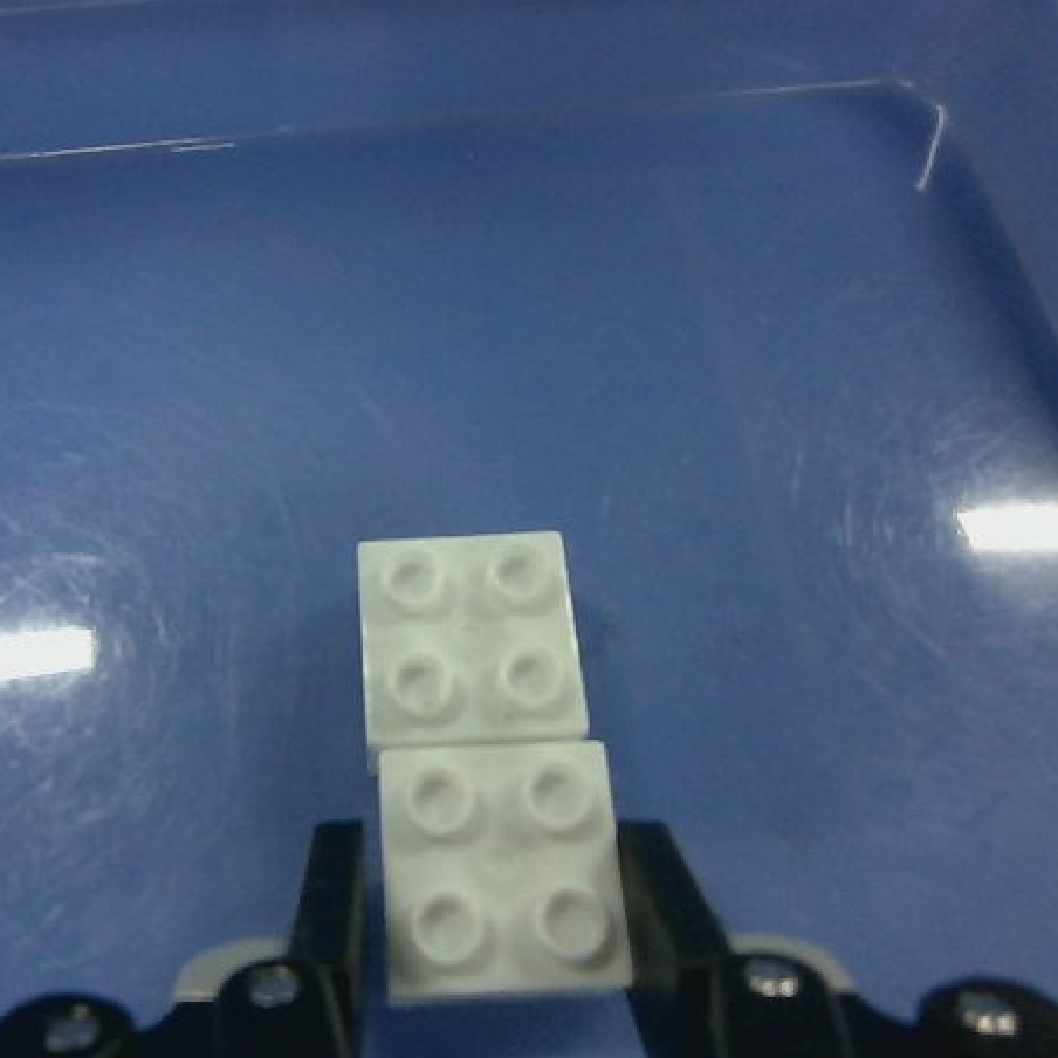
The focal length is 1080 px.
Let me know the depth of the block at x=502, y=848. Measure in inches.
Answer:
It's about 5.6 inches away.
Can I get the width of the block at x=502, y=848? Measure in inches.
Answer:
That'd be about 1.2 inches.
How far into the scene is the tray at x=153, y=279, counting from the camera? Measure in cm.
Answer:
The camera is 21.3 centimetres from the tray at x=153, y=279.
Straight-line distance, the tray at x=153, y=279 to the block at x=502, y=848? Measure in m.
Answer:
roughly 0.129 metres
